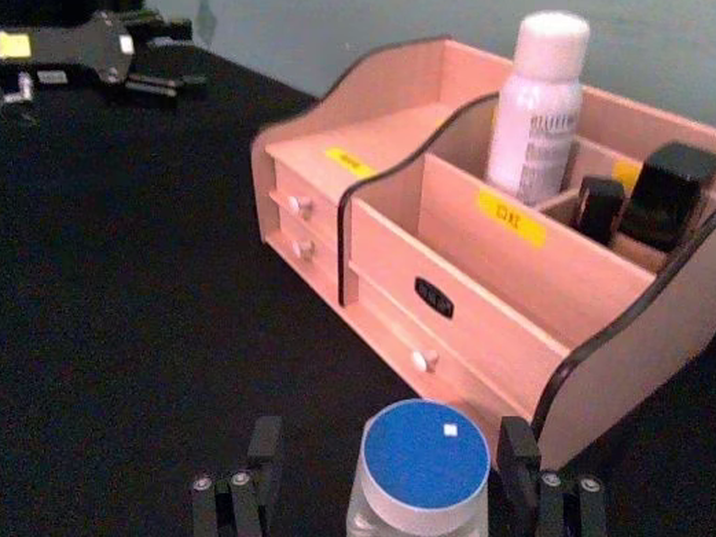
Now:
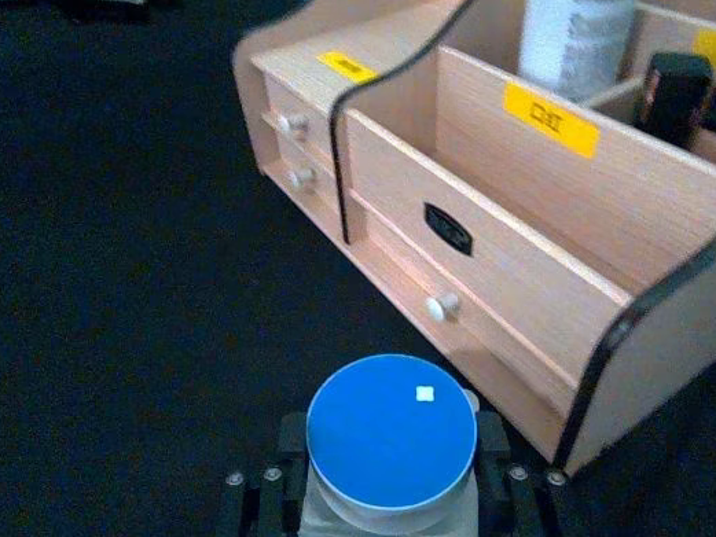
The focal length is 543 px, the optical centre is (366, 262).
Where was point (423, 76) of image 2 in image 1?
[412, 176]
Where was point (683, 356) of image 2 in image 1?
[608, 400]
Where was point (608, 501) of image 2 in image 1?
hidden
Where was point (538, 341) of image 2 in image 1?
[502, 385]
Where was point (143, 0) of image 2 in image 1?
[175, 92]
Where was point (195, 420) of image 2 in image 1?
[216, 449]
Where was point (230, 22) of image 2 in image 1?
[225, 103]
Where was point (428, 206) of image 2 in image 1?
[418, 279]
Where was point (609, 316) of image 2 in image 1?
[554, 365]
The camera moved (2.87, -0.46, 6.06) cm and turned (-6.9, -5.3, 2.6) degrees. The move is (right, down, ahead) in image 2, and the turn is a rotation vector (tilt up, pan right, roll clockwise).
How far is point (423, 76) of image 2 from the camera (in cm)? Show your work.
Match in image 1: (412, 176)
Lens distortion: small
Corrected for the turn = (412, 176) rotated by (6.9, 5.3, -2.6) degrees = (460, 103)
Parallax in x = 460 - 423 = 37 px
Pixels from centre = 460 - 366 = 94 px
Depth = (focal length * move right - pixels from centre * move ahead) / parallax = (543 * 2.87 - 94 * 6.06) / 37 = (1558.41 - 569.64) / 37 = 988.77 / 37 = 26.7 cm
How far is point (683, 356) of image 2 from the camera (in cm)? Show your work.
Match in image 1: (608, 400)
Lens distortion: small
Corrected for the turn = (608, 400) rotated by (6.9, 5.3, -2.6) degrees = (669, 325)
Parallax in y = 325 - 356 = -31 px
Pixels from centre = 325 - 262 = 63 px
Depth = (focal length * move down - pixels from centre * move ahead) / parallax = (543 * (-0.46) - 63 * 6.06) / (-31) = (-249.78 - 381.78) / (-31) = -631.56 / (-31) = 20.4 cm
